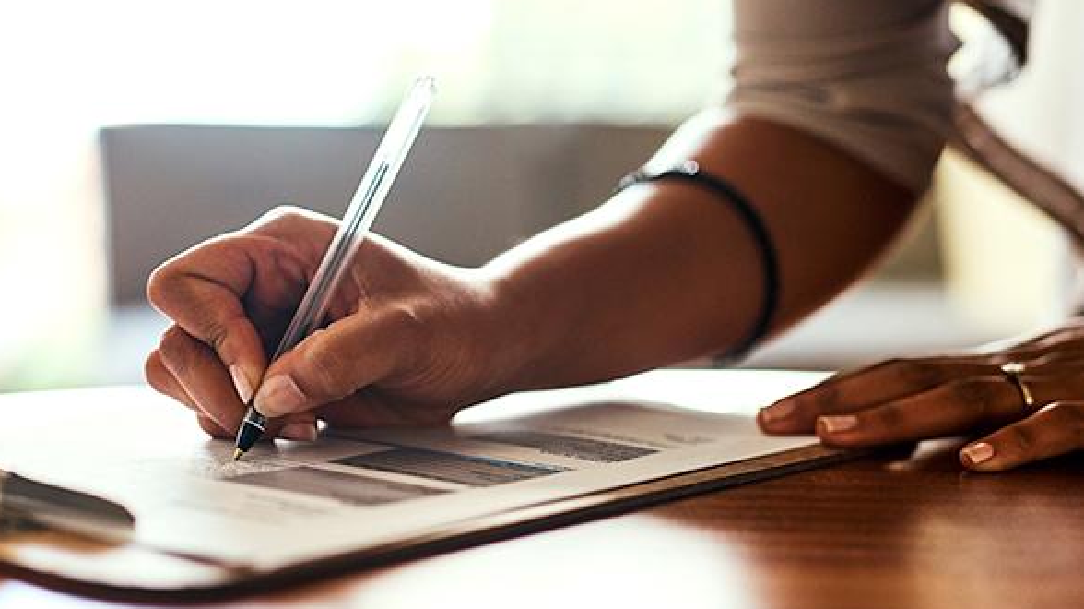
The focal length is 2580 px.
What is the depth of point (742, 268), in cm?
102.0
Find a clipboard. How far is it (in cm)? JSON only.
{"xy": [104, 530], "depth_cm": 67.9}
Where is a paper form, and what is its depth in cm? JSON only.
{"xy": [380, 460], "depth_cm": 79.0}
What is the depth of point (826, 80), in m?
1.09
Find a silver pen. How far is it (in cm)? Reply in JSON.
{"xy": [347, 238], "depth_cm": 80.6}
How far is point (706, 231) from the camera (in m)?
1.01
